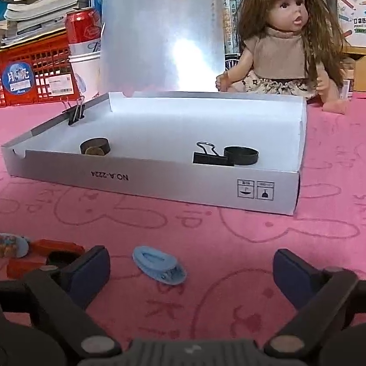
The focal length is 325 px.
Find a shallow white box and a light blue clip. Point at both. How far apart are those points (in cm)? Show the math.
Shallow white box: pixel (153, 181), depth ≈ 25.6 cm
Light blue clip: pixel (159, 265), depth ≈ 18.2 cm
Difference across the image ≈ 4.8 cm
Depth difference = 25.6 - 18.2 = 7.4 cm
Distance = √(difference across the image² + depth difference²) = √(4.8² + 7.4²) = 8.8 cm
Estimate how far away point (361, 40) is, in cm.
50.2
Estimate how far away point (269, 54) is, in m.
0.49
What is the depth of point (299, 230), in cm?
21.7
